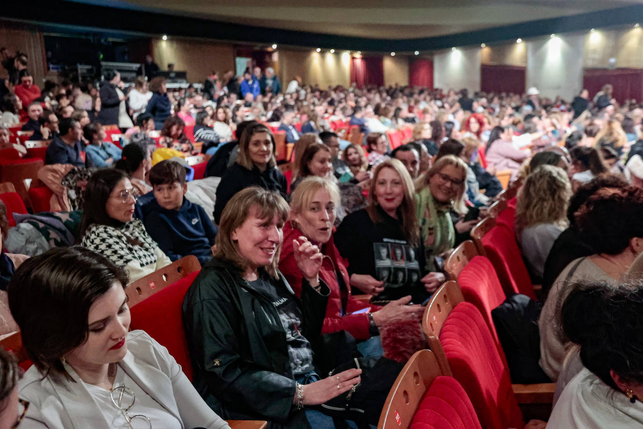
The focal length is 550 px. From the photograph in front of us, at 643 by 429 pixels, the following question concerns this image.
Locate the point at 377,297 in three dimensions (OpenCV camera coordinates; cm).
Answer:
(29, 42, 281)

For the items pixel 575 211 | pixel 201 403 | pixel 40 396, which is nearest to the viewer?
pixel 40 396

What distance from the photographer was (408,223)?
9.57 feet

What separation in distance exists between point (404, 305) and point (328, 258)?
387 millimetres

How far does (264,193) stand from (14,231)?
138cm

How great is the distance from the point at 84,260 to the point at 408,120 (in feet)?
36.9

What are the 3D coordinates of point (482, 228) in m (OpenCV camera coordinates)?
(0.92, 0.08, 3.12)

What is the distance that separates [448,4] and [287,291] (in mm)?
16435

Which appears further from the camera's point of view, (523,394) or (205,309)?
(523,394)

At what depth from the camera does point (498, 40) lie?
732 inches

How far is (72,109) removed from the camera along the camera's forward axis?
7.18 meters

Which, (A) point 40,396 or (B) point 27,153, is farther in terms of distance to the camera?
(B) point 27,153

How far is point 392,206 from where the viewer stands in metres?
2.91

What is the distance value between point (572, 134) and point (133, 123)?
249 inches

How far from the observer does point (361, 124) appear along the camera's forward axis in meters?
9.92

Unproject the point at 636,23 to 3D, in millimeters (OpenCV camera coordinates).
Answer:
(8450, -5120, 14688)

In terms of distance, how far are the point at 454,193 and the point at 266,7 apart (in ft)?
44.1

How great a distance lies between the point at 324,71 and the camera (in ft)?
68.8

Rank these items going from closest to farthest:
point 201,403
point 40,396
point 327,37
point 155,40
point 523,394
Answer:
point 40,396
point 201,403
point 523,394
point 155,40
point 327,37

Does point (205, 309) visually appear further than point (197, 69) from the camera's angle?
No

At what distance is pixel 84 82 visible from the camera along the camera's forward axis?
10672 millimetres

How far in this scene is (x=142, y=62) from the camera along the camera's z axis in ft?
50.4

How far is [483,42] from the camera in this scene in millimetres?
19203
